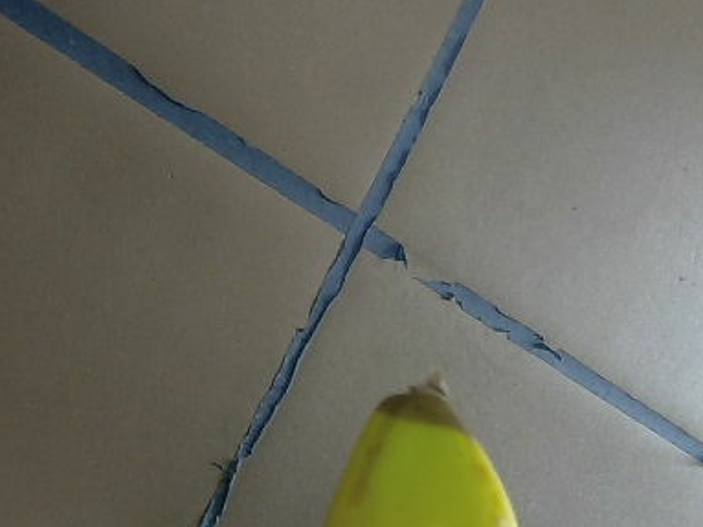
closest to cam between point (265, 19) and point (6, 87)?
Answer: Point (6, 87)
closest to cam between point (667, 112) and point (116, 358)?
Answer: Point (116, 358)
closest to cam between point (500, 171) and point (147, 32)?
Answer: Point (147, 32)
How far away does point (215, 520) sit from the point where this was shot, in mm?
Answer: 341 millimeters
